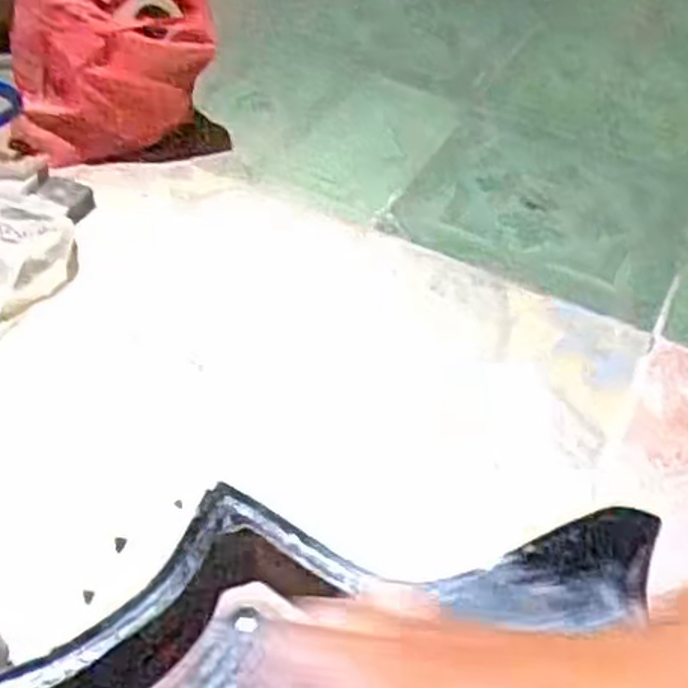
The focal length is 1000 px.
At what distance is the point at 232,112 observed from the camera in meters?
1.394

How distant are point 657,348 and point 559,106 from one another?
22.49 inches

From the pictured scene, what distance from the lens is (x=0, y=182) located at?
1.210 metres

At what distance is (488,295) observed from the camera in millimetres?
1272

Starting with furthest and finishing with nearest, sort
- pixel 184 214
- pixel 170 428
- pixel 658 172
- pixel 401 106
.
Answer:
pixel 658 172
pixel 401 106
pixel 184 214
pixel 170 428

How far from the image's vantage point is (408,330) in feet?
4.041

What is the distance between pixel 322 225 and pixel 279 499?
0.400m

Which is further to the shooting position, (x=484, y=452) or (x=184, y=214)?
(x=184, y=214)

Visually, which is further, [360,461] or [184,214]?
[184,214]

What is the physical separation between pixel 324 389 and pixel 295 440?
0.235ft

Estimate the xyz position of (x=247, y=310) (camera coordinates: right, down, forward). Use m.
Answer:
(-0.123, -0.042, 1.264)

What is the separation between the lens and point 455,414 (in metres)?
1.206

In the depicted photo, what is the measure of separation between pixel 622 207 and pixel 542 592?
1260mm

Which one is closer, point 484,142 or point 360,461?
point 360,461

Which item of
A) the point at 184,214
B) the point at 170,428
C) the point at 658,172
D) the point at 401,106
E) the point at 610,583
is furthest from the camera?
the point at 658,172

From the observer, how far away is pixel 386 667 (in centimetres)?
32.0

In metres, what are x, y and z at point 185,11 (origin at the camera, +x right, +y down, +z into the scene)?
(-0.204, -0.431, 1.276)

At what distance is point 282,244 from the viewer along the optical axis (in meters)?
1.316

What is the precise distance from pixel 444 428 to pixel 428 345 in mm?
103

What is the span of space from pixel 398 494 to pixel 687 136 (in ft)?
2.930

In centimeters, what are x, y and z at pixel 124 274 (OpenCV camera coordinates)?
(-27.7, -8.7, 124.6)

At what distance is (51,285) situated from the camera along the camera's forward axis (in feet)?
3.975

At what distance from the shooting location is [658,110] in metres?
1.653
